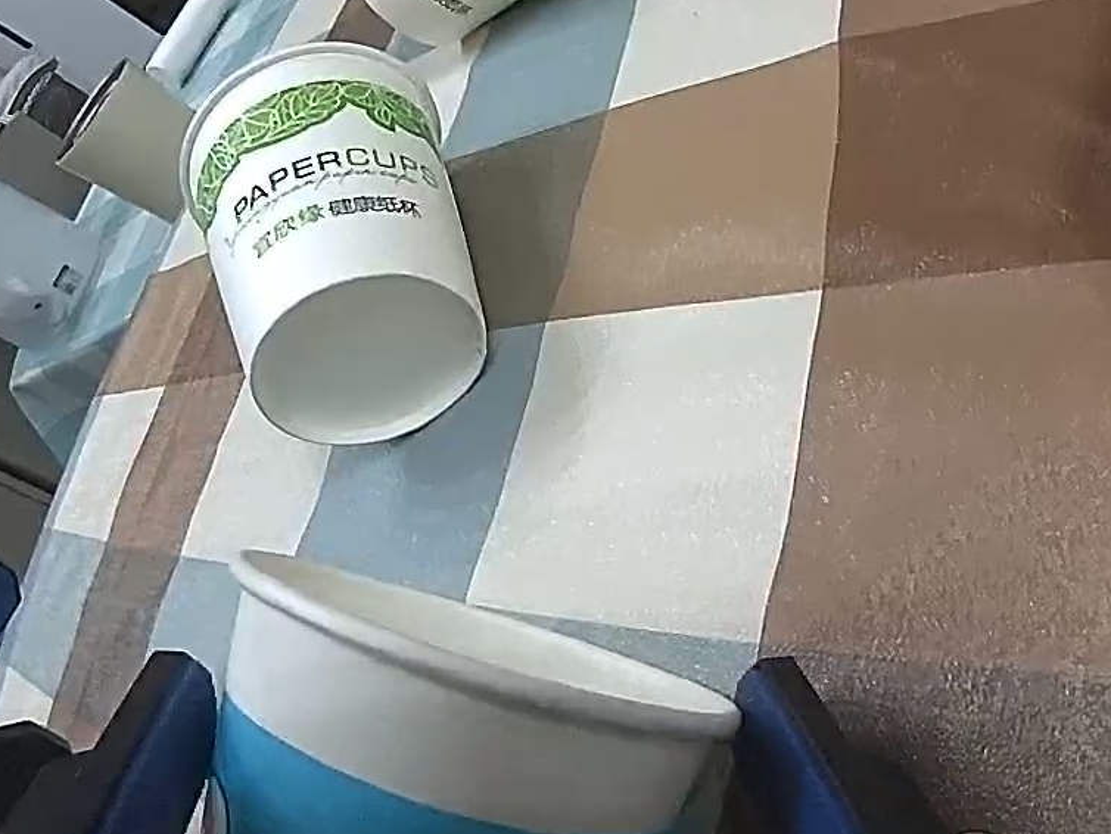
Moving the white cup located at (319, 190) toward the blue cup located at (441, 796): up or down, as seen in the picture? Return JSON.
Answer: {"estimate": "down"}
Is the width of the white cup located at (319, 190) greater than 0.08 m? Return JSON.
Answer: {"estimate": false}
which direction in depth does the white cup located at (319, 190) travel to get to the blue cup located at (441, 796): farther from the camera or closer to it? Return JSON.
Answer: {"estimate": "closer"}
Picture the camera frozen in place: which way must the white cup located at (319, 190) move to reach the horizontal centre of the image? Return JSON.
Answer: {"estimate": "right"}
